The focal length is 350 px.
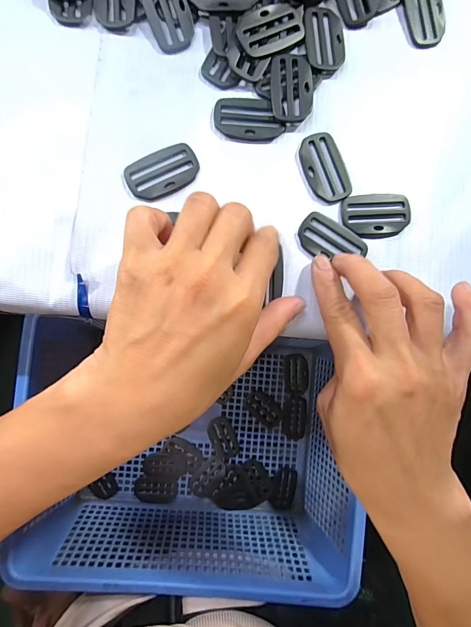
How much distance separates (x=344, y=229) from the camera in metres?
0.231

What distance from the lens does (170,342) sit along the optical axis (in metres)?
0.154

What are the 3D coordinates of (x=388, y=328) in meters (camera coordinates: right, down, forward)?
(0.078, 0.008, 0.179)

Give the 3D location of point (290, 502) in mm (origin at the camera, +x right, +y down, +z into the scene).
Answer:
(63, 216, 399)

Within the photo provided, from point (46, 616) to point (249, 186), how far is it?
45.7cm

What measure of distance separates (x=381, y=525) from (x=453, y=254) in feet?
0.573

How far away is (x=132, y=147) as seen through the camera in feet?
0.727

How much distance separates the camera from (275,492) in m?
0.396

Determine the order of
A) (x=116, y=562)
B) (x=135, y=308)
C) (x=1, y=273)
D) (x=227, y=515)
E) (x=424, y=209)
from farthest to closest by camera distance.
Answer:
(x=227, y=515)
(x=116, y=562)
(x=424, y=209)
(x=1, y=273)
(x=135, y=308)

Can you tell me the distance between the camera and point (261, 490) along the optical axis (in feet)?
1.291

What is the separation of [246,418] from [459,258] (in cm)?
26.3

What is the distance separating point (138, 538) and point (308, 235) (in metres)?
0.323

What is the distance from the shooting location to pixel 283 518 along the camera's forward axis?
0.386m

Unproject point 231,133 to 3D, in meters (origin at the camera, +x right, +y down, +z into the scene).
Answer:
(-0.002, -0.118, 0.229)

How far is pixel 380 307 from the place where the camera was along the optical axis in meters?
0.181

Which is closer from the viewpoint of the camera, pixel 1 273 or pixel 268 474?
pixel 1 273

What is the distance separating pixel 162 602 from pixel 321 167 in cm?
36.2

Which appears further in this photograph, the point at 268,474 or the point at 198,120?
the point at 268,474

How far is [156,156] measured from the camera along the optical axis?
0.727ft

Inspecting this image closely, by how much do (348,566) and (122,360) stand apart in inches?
11.43

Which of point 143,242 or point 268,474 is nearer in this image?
point 143,242

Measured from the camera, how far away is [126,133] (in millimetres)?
222

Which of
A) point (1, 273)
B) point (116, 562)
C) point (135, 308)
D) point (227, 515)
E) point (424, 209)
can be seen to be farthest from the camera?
point (227, 515)
